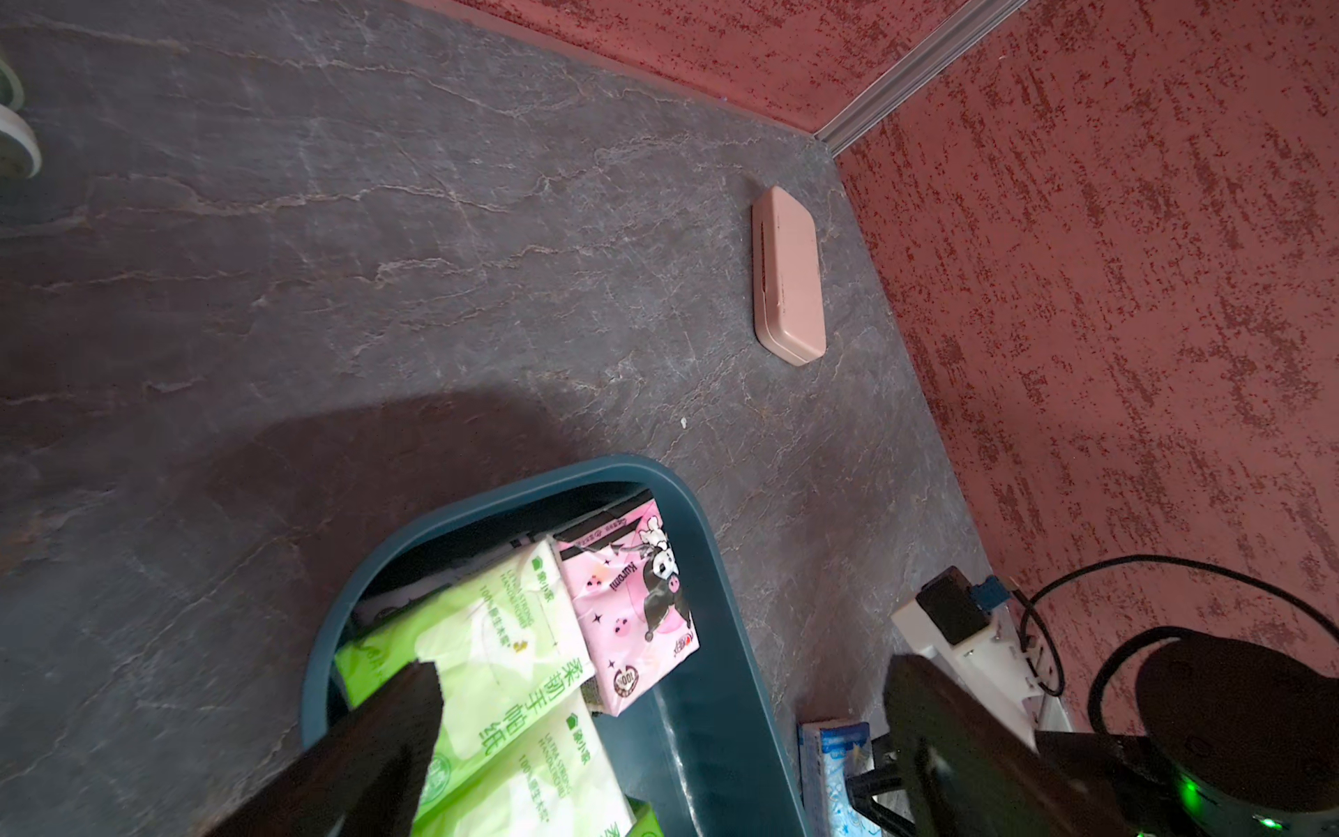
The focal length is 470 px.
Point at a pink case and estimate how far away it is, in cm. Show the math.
Pixel: (788, 326)
Endpoints: (776, 186), (793, 364)
Apparent size = sqrt((793 - 776)**2 + (364 - 186)**2) = 179 px
Actual size ~ 16.8 cm
Distance = focal length * actual size / apparent size = 470 * 16.8 / 179 = 44.1 cm
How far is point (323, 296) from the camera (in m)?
0.212
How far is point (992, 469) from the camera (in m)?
0.654
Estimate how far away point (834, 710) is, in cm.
35.3
